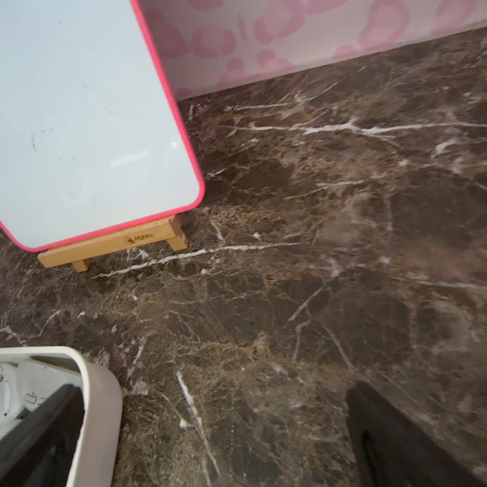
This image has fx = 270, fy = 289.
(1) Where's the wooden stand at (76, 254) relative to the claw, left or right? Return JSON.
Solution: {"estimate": "left"}
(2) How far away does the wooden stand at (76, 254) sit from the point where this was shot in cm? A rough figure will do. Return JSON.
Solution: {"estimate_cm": 34}
